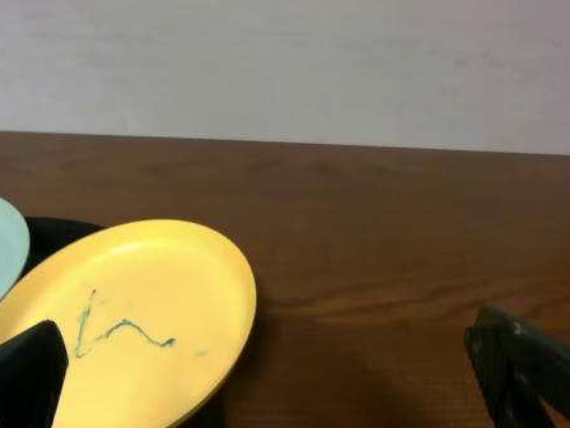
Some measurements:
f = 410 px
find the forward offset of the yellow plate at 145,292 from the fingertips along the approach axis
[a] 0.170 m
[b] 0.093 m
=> [a] 0.170 m
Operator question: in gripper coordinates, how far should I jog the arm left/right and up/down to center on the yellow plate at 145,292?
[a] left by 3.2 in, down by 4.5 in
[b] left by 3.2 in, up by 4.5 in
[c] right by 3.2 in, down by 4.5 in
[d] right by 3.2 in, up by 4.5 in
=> [a] left by 3.2 in, down by 4.5 in
